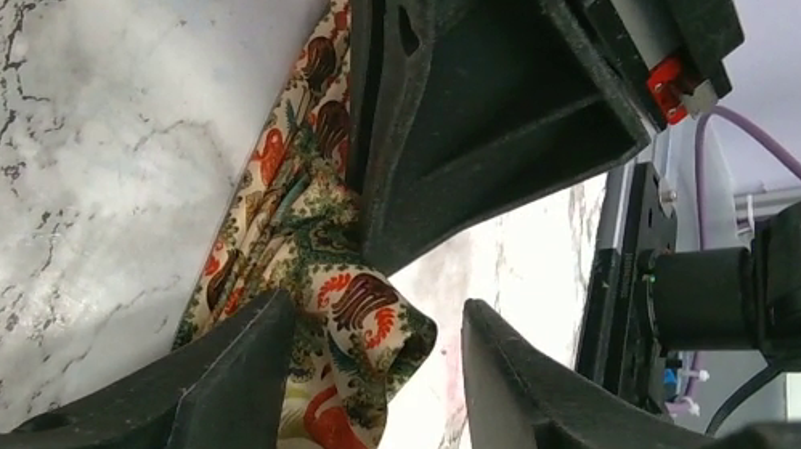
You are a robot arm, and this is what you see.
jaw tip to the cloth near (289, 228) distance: 3.2 centimeters
